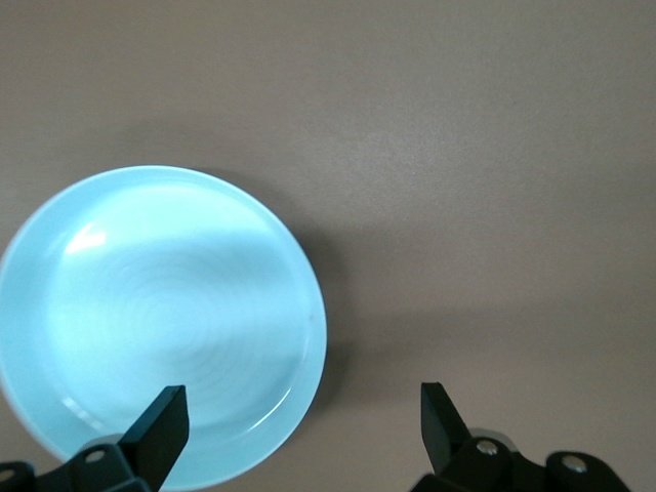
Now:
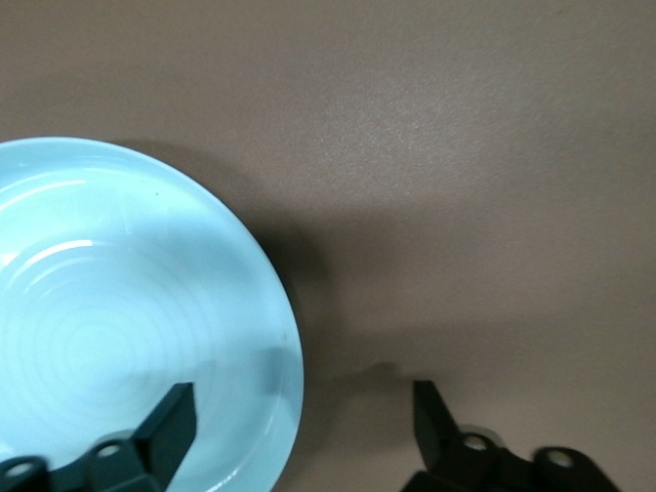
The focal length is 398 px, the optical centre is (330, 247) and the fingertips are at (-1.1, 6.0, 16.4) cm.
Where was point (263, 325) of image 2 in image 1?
[296, 309]
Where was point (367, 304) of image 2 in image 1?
[372, 296]
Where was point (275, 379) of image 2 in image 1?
[300, 350]
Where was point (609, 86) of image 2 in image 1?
[546, 154]
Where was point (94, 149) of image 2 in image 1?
[184, 174]
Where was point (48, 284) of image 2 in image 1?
[136, 271]
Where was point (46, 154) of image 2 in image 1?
[149, 176]
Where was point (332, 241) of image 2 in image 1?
[350, 250]
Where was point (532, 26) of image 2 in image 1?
[496, 110]
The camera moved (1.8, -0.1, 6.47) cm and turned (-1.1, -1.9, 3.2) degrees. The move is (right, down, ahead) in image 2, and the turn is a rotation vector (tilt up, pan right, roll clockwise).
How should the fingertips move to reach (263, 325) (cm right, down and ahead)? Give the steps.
Match in image 1: (296, 309)
Lens distortion: small
With the camera's turn undone = (296, 309) rotated by (1.1, 1.9, -3.2) degrees = (313, 302)
Shift in x = 313 - 263 = 50 px
Pixels from centre = 313 - 330 = -17 px
Depth = (focal length * move right - pixels from centre * move ahead) / shift = (398 * 1.8 - (-17) * 6.47) / 50 = (716.4 - (-109.99)) / 50 = 826.39 / 50 = 16.5 cm
Right of the camera = (x - centre x) * depth / focal length = (263 - 330) * 16.5 / 398 = -2.8 cm
Down from the camera = (y - centre y) * depth / focal length = (325 - 247) * 16.5 / 398 = 3.2 cm
From the fingertips = (right, down, depth) - fingertips = (-2.8, 3.2, 16.5) - (-1.1, 6.0, 16.4) = (-1.7, -2.8, 0.1) cm
Would the fingertips close on that exact spot? no
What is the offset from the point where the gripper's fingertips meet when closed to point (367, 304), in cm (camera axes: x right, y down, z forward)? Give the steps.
Match in image 1: (372, 296)
Lens distortion: small
With the camera's turn undone = (372, 296) rotated by (1.1, 1.9, -3.2) degrees = (388, 286)
Shift in x = 388 - 367 = 21 px
Pixels from centre = 388 - 330 = 58 px
Depth = (focal length * move right - pixels from centre * move ahead) / shift = (398 * 1.8 - 58 * 6.47) / 21 = (716.4 - 375.26) / 21 = 341.14 / 21 = 16.2 cm
Right of the camera = (x - centre x) * depth / focal length = (367 - 330) * 16.2 / 398 = 1.5 cm
Down from the camera = (y - centre y) * depth / focal length = (304 - 247) * 16.2 / 398 = 2.3 cm
From the fingertips = (right, down, depth) - fingertips = (1.5, 2.3, 16.2) - (-1.1, 6.0, 16.4) = (2.6, -3.7, -0.2) cm
Would the fingertips close on that exact spot? no
